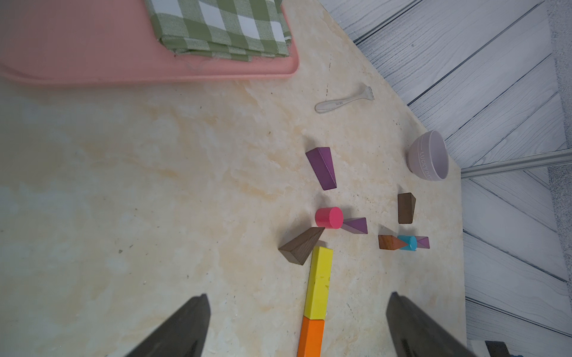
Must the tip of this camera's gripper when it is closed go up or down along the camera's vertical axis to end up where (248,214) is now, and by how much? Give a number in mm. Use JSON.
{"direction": "up", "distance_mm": 21}

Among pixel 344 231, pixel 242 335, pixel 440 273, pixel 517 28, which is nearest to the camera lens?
pixel 242 335

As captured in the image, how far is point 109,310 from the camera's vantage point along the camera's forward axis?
0.531 ft

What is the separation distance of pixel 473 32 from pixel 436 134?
19.1 centimetres

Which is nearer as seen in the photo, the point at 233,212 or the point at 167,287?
the point at 167,287

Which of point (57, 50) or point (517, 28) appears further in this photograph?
point (517, 28)

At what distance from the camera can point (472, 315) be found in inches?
25.02

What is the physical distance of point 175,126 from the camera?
0.207m

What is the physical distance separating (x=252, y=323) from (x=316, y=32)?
434 millimetres

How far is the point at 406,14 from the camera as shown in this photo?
0.389m

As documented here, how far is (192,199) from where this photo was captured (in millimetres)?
209

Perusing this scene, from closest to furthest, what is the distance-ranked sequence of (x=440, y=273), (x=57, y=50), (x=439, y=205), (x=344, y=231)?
1. (x=57, y=50)
2. (x=344, y=231)
3. (x=440, y=273)
4. (x=439, y=205)

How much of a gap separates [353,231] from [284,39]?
0.296 meters

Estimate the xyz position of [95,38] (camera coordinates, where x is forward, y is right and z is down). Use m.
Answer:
(0.174, -0.172, -0.123)

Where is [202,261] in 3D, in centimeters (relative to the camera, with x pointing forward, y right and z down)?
(20.7, -9.3, 7.1)

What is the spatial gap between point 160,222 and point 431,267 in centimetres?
60.4

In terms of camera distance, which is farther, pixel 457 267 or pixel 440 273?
pixel 457 267

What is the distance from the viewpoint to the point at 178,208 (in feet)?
0.656

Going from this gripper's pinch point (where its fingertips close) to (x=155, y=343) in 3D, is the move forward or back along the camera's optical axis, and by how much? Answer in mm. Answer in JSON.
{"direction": "back", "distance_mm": 33}

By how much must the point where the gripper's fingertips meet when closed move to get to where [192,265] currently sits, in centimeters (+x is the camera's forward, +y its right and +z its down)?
(10.6, -10.1, 2.1)

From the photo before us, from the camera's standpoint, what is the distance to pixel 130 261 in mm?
174

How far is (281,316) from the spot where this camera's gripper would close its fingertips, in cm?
18.5

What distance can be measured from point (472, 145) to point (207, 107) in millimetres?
830

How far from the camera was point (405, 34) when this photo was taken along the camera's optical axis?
0.417 meters

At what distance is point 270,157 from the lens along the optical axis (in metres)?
0.270

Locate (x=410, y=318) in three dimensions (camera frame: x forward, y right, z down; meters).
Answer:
(0.076, 0.045, 0.046)

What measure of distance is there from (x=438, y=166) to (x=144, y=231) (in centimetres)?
59.1
